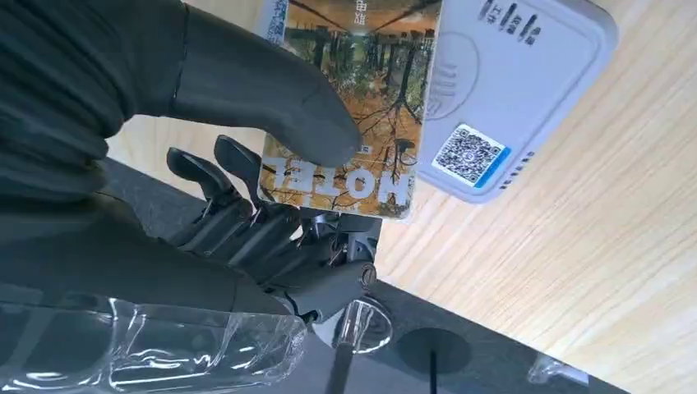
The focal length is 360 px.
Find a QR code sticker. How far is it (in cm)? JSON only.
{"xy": [468, 155], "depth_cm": 15.2}
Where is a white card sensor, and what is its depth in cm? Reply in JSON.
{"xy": [510, 98], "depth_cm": 13.5}
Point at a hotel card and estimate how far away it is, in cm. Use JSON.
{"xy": [362, 98], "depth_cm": 12.6}
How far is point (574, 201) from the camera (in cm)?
18.6
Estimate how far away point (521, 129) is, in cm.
14.1
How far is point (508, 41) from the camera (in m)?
0.125
